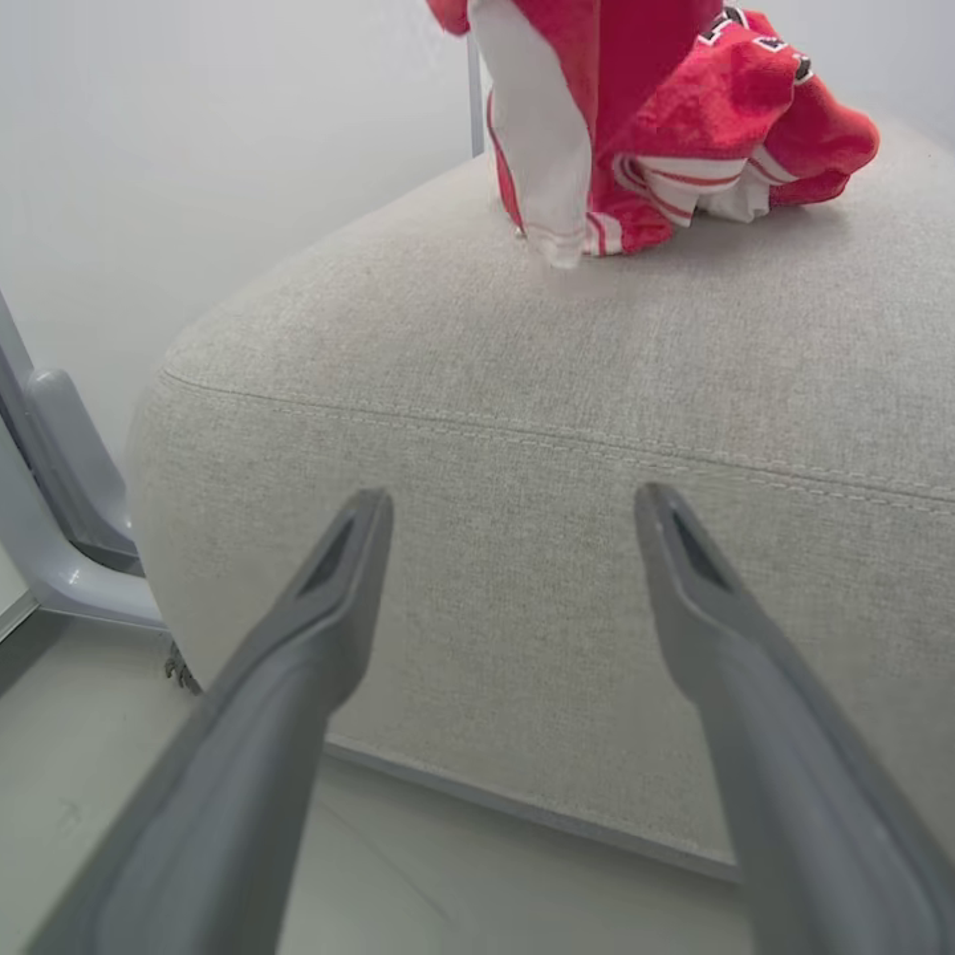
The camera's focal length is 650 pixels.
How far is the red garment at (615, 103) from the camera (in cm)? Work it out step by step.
Real size: about 14.5 cm
Edge pixels: (493, 136), (799, 54)
Apparent size = sqrt((799 - 493)^2 + (136 - 54)^2) = 317 px
Depth = focal length * real size / apparent size = 650 * 14.5 / 317 = 29.7 cm
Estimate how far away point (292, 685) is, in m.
0.07
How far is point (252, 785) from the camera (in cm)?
6.3
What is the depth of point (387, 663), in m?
0.33
